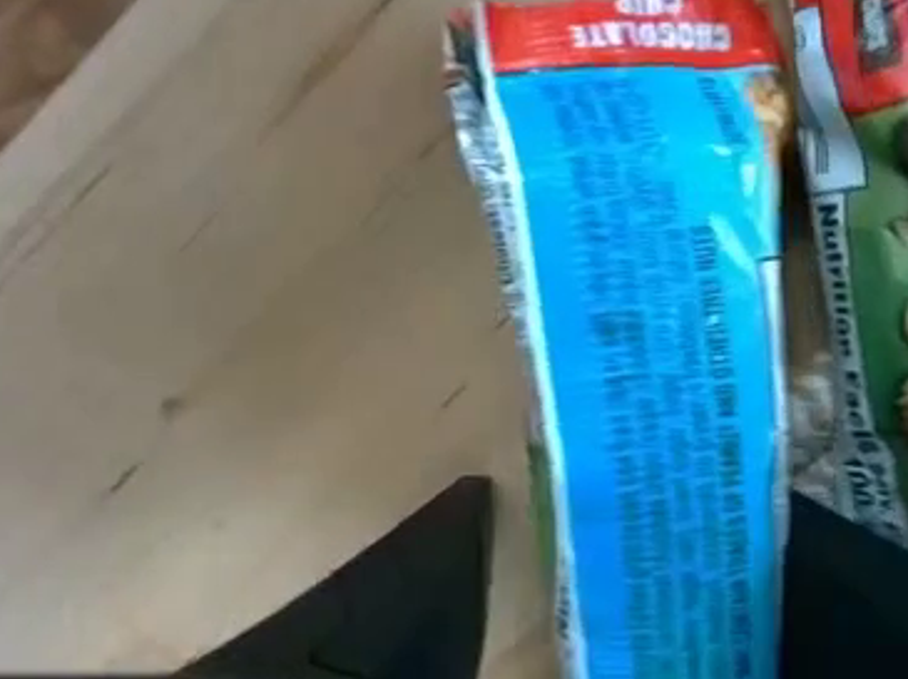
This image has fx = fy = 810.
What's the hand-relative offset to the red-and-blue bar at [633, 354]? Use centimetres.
left by 0.4; up by 3.4; back by 3.1
